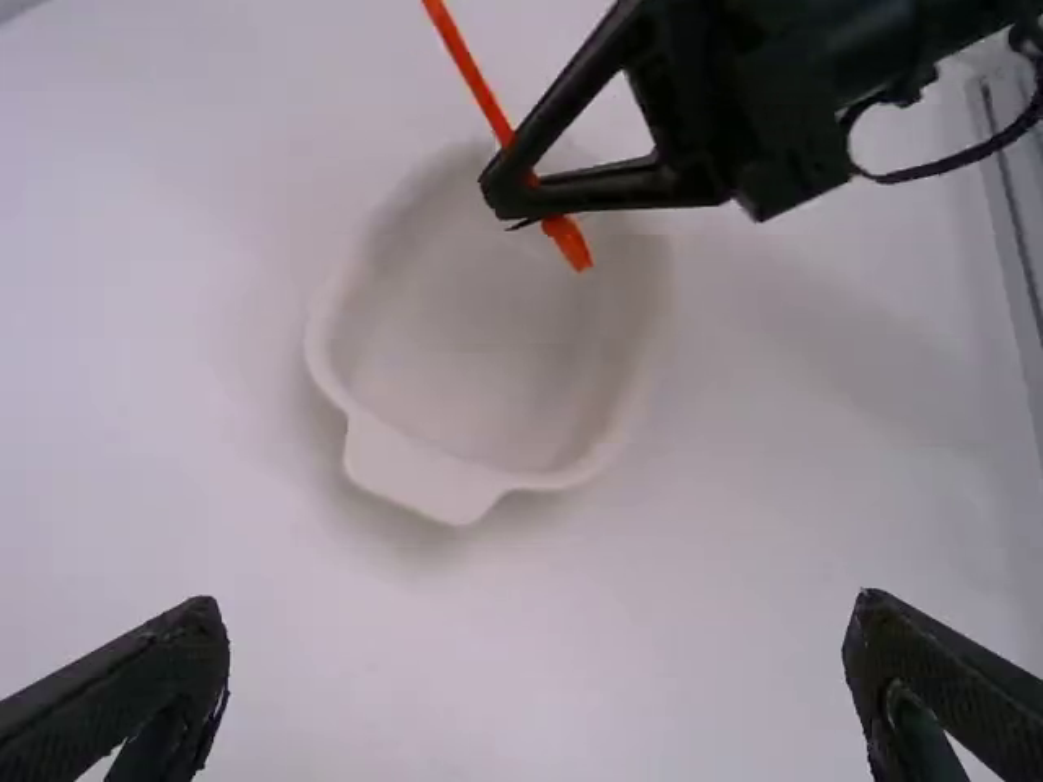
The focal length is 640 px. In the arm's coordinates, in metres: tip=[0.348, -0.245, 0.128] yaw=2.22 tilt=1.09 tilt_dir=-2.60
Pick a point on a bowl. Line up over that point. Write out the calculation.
Bowl: at (481, 375)
Going straight down, the gripper lands at: (445, 752)
Gap right in the picture ≈ 0.004 m
Gap up in the picture ≈ 0.160 m
Picture right, in the arm's axes = (cos(yaw), sin(yaw)) = (cos(2.22), sin(2.22)) = (-0.605, 0.797)
Picture up, in the arm's axes = (-sin(yaw), cos(yaw)) = (-0.797, -0.605)
Move = gap right × picture right + gap up × picture up = 0.004 × (-0.605, 0.797) + 0.160 × (-0.797, -0.605) = (-0.130, -0.094) m
Goal = tip + move = (0.348, -0.245) + (-0.130, -0.094) = (0.218, -0.339) m
Length of the move = √((-0.130)² + (-0.094)²) = 0.160 m
Lined up to begin with (within 0.02 m)? 0.160 ≥ 0.02, so no
